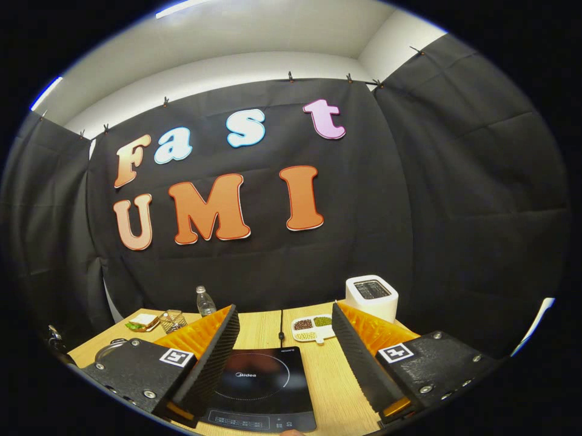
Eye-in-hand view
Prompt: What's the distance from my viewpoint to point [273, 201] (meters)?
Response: 0.846 m, roughly.

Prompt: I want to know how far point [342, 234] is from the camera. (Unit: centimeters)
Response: 84.9 cm from the camera.

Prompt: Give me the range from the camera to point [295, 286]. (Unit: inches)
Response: About 32.8 in.

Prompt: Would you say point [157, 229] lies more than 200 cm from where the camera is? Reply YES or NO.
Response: NO

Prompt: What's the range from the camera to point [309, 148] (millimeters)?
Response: Around 872 mm.

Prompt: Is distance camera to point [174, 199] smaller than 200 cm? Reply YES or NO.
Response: YES

